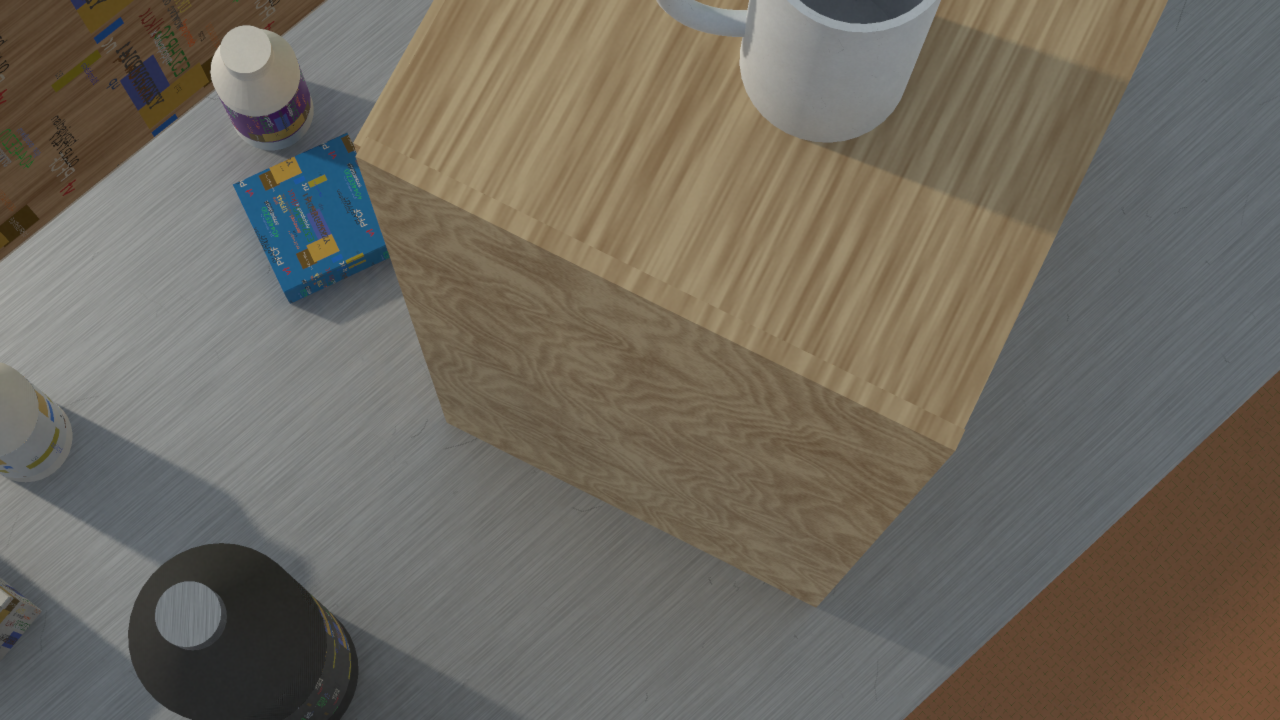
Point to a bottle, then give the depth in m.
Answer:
[239,640], 1.001 m

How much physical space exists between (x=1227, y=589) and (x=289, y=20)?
3.783 ft

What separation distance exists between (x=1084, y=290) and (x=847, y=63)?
638mm

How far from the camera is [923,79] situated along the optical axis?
0.824m

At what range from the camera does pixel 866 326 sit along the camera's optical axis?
80.1 centimetres

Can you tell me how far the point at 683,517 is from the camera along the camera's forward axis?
1.215 metres

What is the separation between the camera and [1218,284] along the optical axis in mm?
1339

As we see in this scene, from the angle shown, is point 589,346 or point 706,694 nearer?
point 589,346

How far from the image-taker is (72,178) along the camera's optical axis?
7.044 ft

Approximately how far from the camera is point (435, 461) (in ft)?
4.275

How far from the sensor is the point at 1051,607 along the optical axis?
7.315ft

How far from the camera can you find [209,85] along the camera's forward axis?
2208 millimetres

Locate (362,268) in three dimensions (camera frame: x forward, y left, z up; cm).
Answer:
(132.6, 17.3, 5.7)

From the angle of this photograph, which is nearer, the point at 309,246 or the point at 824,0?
the point at 824,0

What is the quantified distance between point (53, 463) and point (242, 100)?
247 mm

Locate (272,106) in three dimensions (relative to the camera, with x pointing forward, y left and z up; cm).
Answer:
(127.6, 22.1, 15.2)

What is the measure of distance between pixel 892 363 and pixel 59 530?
672 millimetres
